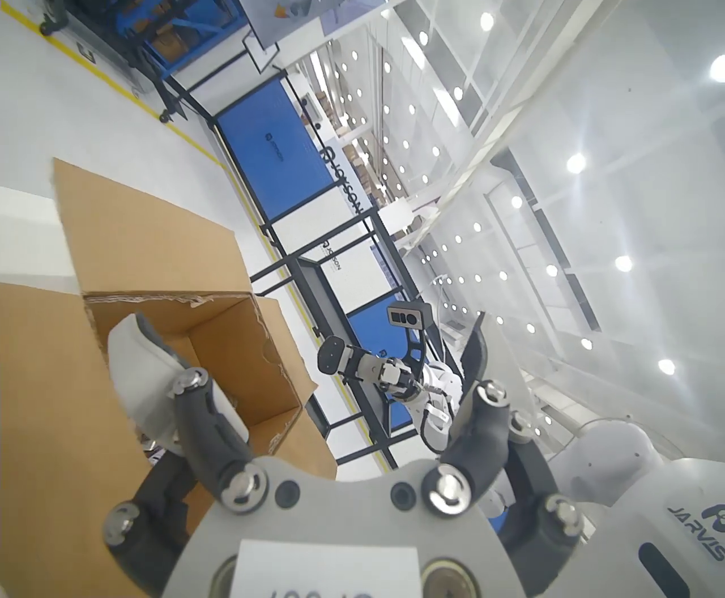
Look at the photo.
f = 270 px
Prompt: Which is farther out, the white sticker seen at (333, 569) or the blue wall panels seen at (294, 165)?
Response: the blue wall panels

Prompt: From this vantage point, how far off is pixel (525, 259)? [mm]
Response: 5107 mm

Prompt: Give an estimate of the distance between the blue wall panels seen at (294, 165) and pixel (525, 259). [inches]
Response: 180.1 in

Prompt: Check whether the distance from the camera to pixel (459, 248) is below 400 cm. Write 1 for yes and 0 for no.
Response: 0

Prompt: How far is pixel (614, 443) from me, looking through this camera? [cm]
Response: 40.6 cm

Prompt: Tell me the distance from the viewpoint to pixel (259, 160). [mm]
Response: 3174 mm

